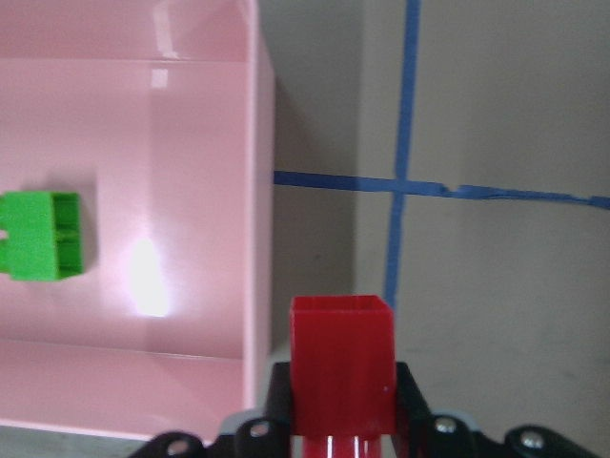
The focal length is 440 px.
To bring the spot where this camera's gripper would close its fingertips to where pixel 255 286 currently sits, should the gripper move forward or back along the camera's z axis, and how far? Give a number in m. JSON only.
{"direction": "forward", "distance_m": 0.096}

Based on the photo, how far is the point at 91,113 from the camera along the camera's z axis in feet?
1.098

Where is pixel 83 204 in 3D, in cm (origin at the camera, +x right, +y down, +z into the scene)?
(-17.2, -1.9, 34.0)

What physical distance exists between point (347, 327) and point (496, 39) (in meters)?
0.262

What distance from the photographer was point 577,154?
0.999ft

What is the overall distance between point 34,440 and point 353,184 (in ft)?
1.092

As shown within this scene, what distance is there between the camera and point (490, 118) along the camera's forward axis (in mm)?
308

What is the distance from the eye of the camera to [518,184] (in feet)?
1.016

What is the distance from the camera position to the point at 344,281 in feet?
1.071

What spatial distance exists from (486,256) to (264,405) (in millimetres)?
240

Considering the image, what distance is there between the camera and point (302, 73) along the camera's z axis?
31.9 centimetres

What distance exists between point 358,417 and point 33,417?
0.725 feet

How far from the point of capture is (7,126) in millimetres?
342

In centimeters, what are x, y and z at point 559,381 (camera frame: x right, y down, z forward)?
(18.1, 10.9, 31.6)

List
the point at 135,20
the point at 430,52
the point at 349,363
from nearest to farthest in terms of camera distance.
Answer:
the point at 349,363
the point at 135,20
the point at 430,52

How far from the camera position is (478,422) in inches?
12.74

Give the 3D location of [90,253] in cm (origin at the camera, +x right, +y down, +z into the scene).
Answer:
(-16.8, 1.9, 34.3)

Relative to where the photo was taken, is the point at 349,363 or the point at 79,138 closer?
the point at 349,363

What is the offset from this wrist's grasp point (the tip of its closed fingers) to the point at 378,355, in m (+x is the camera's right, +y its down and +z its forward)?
(0.010, -0.019, -0.026)

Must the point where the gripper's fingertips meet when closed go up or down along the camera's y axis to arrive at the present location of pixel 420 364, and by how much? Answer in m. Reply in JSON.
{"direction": "down", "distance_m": 0.042}

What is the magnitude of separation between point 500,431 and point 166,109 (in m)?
0.341

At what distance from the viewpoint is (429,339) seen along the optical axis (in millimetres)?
323

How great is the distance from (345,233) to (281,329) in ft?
0.286

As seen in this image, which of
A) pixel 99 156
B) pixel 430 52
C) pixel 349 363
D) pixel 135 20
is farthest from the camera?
pixel 99 156

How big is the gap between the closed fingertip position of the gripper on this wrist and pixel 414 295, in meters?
0.175

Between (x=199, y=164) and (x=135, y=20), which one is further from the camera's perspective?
(x=199, y=164)

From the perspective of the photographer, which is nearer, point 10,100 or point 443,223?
point 443,223
